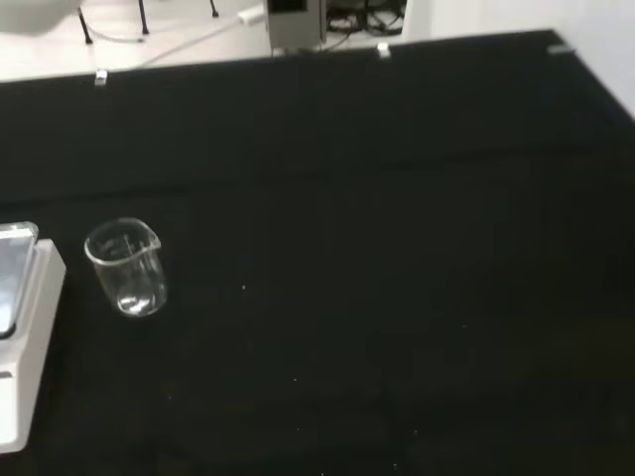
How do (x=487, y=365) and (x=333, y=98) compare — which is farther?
(x=333, y=98)

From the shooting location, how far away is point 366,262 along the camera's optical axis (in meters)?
0.733

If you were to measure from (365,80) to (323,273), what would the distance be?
0.423 meters

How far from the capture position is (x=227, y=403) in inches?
23.85

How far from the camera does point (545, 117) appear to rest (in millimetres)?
930

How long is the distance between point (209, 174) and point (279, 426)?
15.54 inches

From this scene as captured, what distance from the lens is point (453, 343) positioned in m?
0.652

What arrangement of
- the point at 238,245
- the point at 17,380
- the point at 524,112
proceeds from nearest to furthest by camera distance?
the point at 17,380 → the point at 238,245 → the point at 524,112

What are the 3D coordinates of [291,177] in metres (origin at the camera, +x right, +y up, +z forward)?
(-0.041, 0.087, 0.843)

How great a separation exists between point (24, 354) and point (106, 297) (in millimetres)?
129

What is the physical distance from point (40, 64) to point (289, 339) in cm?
203.1

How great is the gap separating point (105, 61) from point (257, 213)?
5.751 feet

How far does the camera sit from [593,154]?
0.869 m

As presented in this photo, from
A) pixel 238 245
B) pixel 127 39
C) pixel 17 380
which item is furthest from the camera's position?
pixel 127 39

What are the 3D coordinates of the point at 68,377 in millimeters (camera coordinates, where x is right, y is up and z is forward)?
(-258, -143, 628)

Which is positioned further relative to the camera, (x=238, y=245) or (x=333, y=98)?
(x=333, y=98)

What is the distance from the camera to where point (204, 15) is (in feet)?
8.200

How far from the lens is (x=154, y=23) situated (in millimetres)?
2459

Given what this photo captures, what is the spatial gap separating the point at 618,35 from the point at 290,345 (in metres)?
0.734

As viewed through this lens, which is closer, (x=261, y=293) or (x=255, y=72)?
(x=261, y=293)

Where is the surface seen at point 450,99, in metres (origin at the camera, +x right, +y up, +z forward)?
(0.208, 0.222, 0.968)

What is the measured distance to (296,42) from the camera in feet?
7.080

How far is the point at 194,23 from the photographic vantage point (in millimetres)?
2456
